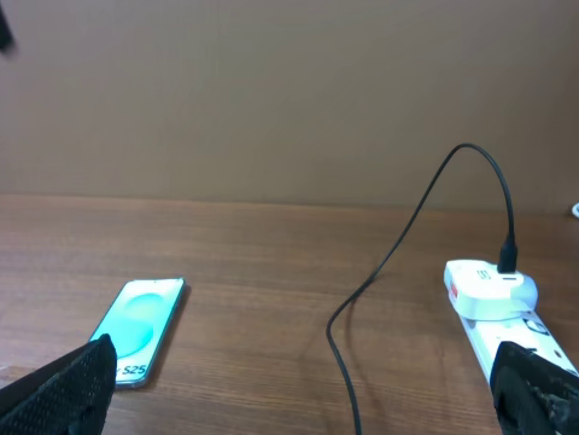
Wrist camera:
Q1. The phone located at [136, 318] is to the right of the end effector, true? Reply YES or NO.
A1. NO

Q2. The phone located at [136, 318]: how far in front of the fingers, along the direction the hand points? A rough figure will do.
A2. In the pointing direction, the distance still to close between the jaws and the phone located at [136, 318] is 0.23 metres.

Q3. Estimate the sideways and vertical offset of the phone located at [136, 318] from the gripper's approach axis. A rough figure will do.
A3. The sideways and vertical offset from the gripper's axis to the phone located at [136, 318] is 0.17 metres to the left and 0.18 metres down.

